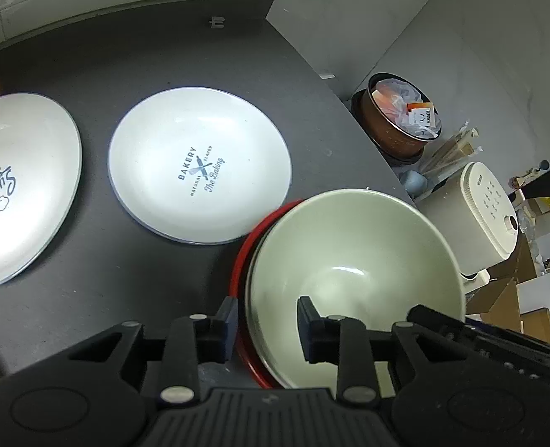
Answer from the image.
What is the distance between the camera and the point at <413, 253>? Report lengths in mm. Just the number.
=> 215
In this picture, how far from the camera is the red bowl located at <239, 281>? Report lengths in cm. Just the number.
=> 19.0
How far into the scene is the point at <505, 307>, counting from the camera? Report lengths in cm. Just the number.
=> 72.1
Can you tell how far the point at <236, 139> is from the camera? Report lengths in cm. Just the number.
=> 32.1
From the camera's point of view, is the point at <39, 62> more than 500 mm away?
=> no
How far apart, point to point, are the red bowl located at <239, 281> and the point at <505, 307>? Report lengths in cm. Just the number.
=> 91.8
